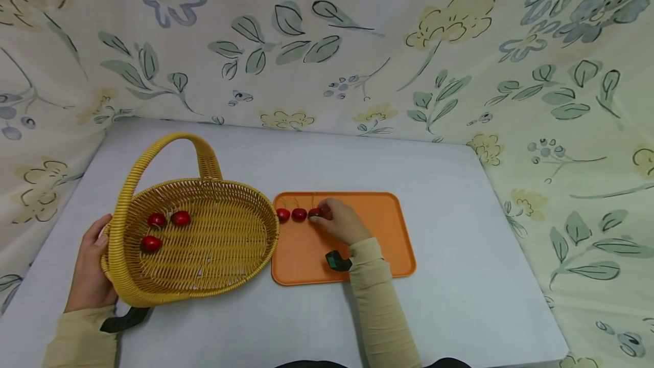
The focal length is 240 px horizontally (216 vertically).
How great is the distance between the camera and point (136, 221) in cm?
43.4

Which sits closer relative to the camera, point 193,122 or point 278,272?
point 278,272

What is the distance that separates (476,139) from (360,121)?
39.9 centimetres

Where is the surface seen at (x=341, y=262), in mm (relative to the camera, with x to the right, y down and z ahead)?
(25, 158, 435)

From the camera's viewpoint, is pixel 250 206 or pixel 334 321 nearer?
pixel 334 321

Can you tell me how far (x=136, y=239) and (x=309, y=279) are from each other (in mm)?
332

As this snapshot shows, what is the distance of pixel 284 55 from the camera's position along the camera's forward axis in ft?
1.365

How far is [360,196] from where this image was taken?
0.578 meters

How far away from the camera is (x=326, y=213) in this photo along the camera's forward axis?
52.2cm

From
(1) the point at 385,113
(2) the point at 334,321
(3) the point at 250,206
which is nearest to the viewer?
(2) the point at 334,321

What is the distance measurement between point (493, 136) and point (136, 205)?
88.9 centimetres

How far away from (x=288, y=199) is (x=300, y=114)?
9.20 inches

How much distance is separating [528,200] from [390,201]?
32.6 cm

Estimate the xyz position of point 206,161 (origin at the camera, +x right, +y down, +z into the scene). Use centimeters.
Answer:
(-21.1, -4.5, 41.4)

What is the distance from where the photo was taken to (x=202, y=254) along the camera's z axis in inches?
17.88

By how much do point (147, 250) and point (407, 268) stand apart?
19.83 inches

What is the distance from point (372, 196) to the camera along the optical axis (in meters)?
0.584

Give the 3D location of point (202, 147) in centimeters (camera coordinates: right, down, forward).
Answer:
(-19.9, -6.5, 37.9)

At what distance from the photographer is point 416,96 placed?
21.75 inches

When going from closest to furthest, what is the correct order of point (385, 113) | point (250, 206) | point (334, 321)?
point (334, 321), point (250, 206), point (385, 113)

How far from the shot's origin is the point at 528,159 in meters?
0.593

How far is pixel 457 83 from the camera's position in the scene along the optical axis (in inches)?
20.60
